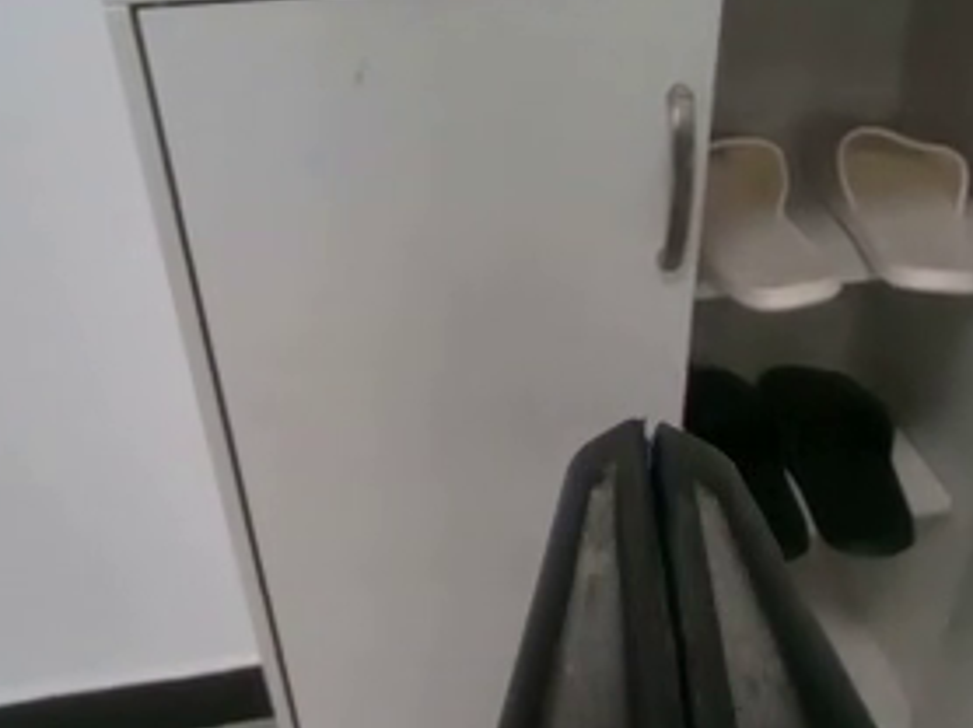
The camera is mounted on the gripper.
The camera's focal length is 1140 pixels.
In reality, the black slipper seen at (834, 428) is 0.091 m wide.
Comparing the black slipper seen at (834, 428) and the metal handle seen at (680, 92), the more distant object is the black slipper.
